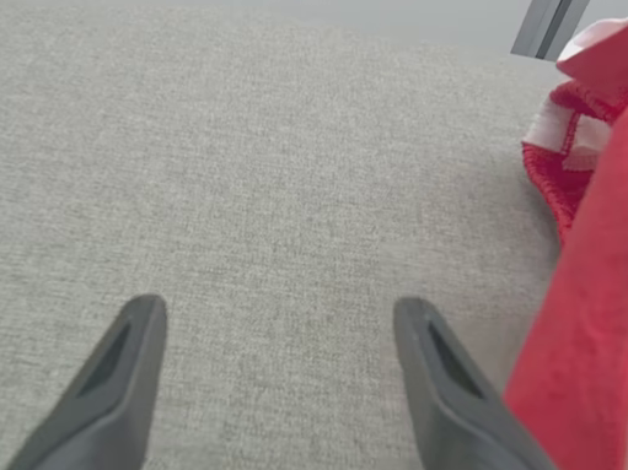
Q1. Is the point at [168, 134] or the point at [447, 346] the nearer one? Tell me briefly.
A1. I'd say the point at [447, 346].

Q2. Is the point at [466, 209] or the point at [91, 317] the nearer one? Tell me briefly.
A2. I'd say the point at [91, 317].

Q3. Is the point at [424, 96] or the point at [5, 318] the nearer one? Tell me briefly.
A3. I'd say the point at [5, 318].

